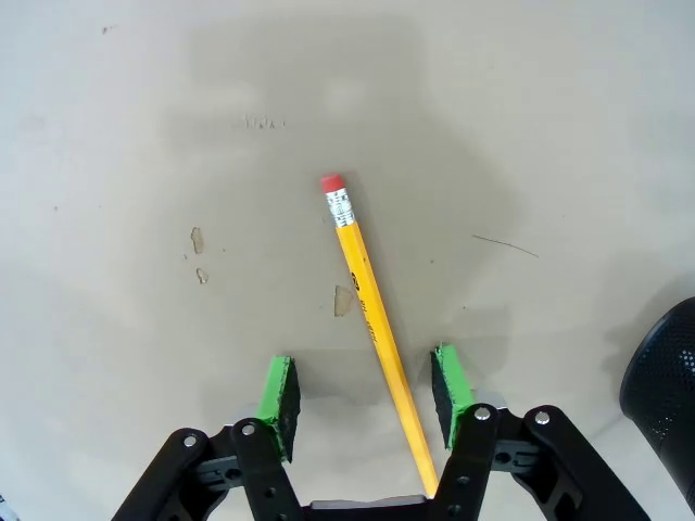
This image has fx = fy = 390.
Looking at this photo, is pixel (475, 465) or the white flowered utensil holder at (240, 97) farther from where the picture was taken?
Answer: Can't see any white flowered utensil holder.
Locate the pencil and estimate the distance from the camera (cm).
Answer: (369, 315), 14 centimetres
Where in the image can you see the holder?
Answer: (662, 380)
